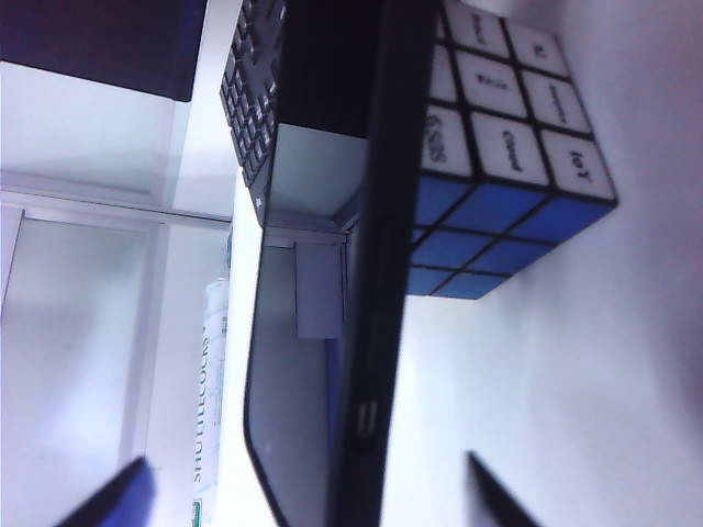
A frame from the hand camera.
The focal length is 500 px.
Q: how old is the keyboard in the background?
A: Can't tell the keyboard's age from a photo.
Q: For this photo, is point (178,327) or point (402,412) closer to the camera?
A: Point (402,412) sits closer.
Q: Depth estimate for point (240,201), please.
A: The camera is 629 millimeters from point (240,201).
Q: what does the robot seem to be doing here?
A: Probably reaching for the glossy black slab
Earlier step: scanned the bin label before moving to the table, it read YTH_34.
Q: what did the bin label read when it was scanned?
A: YTH_34
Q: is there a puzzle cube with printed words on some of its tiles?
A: Yes, there's a cube with words printed on its white tiles.
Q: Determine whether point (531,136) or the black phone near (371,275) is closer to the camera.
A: It looks like the black phone near (371,275) is nearer.
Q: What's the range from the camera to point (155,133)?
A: That's 658 millimeters.
